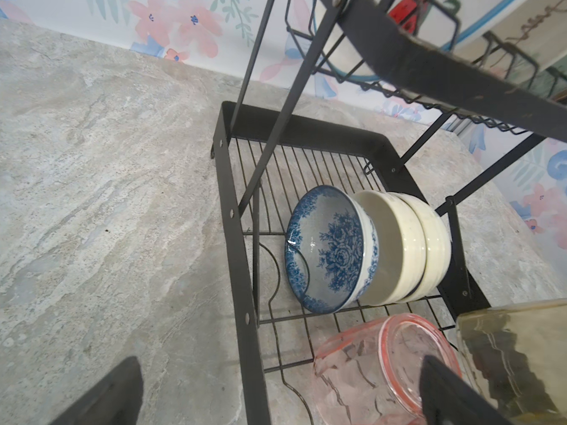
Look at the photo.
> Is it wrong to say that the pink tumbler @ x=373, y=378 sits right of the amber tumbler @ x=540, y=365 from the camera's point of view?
yes
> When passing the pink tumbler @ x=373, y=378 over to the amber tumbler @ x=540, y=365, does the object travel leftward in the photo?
no
